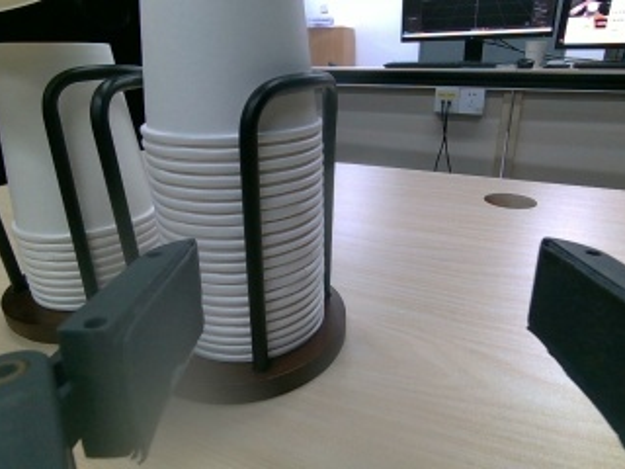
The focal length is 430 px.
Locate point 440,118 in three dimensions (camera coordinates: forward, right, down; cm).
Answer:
(155.9, 47.7, -43.3)

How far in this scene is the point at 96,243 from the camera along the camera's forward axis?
219 mm

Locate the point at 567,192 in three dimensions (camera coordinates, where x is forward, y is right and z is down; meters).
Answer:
(0.432, 0.267, -0.044)

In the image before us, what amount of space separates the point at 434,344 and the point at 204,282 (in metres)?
0.119

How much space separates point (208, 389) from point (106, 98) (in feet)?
0.413

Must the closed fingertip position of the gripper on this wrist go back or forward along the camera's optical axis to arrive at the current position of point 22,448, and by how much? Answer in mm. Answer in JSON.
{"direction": "back", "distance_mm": 63}

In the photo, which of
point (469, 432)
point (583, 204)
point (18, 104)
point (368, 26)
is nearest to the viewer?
point (469, 432)

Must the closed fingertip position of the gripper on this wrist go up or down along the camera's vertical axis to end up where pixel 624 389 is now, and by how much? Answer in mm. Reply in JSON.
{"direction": "down", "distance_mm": 17}

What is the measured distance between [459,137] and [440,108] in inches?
5.51

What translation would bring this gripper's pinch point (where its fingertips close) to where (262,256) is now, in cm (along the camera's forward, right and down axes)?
(5.9, -3.3, 0.3)

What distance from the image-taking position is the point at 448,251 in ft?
1.027

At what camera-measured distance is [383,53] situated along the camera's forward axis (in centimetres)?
226.0

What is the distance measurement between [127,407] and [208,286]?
0.108m

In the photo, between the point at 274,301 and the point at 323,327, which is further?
the point at 323,327

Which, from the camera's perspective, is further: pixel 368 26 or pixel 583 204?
pixel 368 26

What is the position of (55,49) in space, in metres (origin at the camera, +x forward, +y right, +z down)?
(0.198, -0.118, -0.085)

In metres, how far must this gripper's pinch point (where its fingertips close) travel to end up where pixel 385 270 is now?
0.181

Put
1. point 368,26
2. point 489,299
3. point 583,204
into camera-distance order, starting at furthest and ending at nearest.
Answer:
point 368,26 → point 583,204 → point 489,299

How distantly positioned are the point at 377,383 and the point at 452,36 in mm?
1884

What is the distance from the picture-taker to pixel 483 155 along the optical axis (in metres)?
1.548

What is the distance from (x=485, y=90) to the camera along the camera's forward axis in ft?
4.789

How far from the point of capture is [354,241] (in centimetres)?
33.3

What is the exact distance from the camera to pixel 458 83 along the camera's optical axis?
1.327m

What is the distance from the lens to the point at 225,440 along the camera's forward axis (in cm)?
16.4

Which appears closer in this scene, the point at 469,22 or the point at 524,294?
the point at 524,294

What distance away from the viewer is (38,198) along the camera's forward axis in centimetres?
21.2

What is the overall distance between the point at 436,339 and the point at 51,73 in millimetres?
225
